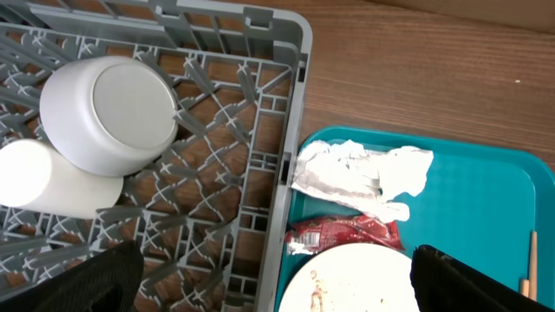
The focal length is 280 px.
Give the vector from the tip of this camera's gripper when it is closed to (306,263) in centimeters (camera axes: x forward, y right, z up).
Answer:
(21.4, 3.2, -8.5)

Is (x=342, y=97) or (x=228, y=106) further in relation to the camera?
(x=342, y=97)

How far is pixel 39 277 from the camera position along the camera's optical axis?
0.322 m

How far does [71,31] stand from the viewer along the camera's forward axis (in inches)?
13.97

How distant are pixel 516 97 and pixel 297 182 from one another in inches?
12.08

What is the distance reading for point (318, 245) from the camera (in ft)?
1.048

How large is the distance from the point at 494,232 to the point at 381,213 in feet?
0.496

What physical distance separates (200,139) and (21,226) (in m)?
0.238

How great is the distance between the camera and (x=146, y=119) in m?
0.263

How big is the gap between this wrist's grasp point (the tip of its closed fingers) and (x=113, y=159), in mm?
213

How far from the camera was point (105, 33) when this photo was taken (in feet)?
1.128

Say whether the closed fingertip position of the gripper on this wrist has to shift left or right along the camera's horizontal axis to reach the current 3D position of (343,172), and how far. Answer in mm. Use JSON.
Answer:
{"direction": "right", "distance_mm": 75}

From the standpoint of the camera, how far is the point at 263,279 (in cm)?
23.4

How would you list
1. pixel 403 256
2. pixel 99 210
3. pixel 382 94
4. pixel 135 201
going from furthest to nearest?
pixel 382 94 → pixel 135 201 → pixel 403 256 → pixel 99 210

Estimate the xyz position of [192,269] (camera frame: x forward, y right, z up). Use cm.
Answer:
(32.0, -9.8, -12.9)

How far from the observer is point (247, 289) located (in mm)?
314

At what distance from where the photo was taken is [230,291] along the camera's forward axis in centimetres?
31.4

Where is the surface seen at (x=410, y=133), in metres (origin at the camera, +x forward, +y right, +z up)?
(0.354, 0.166, 0.028)

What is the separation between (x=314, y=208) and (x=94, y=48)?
13.76 inches

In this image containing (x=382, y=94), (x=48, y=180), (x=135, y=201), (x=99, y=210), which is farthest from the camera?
(x=382, y=94)

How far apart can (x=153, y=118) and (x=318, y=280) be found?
0.814 ft

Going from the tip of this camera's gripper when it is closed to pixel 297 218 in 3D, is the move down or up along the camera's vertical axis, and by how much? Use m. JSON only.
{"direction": "down", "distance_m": 0.040}

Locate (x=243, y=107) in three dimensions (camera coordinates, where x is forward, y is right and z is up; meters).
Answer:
(0.346, -0.043, 0.061)

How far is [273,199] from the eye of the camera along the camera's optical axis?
25.4 centimetres

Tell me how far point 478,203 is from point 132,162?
387mm

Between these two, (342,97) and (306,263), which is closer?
(306,263)
